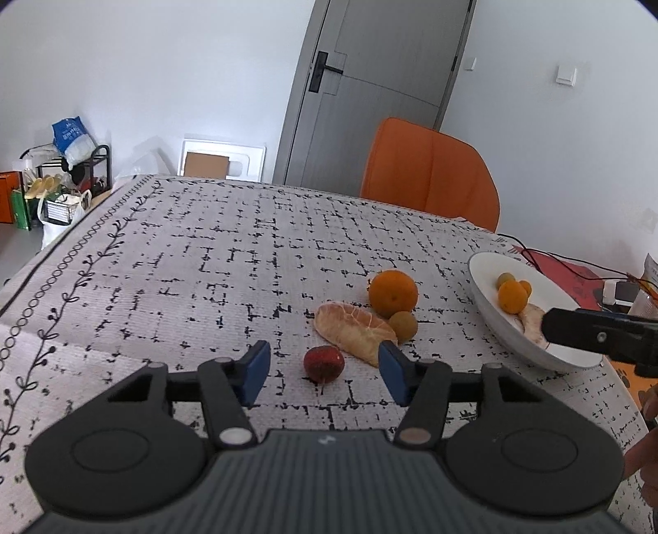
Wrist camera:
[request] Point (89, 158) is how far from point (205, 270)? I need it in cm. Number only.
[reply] 163.7
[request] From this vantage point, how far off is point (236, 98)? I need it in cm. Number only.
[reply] 137.8
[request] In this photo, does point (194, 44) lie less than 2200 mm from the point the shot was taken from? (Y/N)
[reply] Y
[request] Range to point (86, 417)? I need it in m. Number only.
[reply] 0.052
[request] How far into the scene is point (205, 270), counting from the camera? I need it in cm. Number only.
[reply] 25.5
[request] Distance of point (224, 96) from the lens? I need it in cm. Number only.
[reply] 135.9
